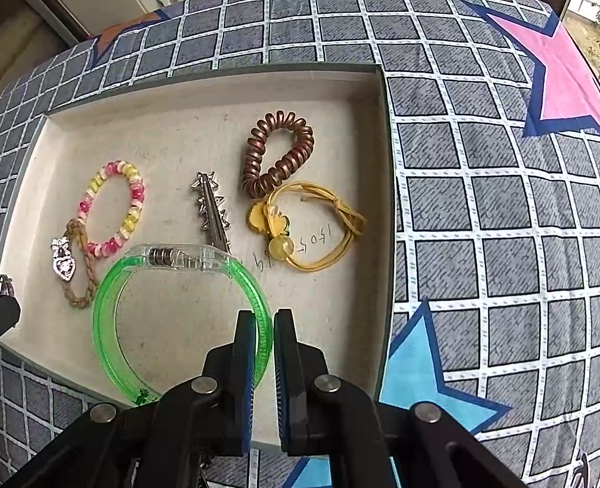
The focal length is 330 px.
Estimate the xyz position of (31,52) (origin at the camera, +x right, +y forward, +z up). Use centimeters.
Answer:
(-93.8, 71.9, 69.8)

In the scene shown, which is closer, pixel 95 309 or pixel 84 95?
pixel 95 309

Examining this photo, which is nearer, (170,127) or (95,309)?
(95,309)

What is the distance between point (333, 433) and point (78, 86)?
380mm

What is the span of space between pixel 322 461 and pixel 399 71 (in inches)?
10.06

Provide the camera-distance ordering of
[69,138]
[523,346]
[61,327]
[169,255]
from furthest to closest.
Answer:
[69,138]
[61,327]
[523,346]
[169,255]

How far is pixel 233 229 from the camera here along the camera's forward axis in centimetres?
18.9

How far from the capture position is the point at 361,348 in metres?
0.163

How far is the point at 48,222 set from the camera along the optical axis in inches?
8.65

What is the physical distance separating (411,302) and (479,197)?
0.077 m

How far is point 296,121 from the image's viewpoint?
190mm

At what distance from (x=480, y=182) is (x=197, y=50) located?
0.247 meters

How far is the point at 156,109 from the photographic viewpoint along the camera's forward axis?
22.0cm

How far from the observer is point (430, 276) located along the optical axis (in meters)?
0.171

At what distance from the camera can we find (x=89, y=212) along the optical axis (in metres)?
0.210

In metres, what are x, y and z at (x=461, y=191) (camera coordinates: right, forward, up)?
(0.098, 0.180, 0.031)

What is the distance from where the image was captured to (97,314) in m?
0.119

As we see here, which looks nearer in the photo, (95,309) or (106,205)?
(95,309)

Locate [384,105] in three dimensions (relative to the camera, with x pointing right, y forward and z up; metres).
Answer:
(0.048, 0.165, 0.075)

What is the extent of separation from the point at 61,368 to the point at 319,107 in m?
0.263

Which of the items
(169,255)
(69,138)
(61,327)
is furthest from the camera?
(69,138)

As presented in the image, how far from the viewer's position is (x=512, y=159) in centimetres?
17.7

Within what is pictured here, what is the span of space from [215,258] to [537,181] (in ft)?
0.662
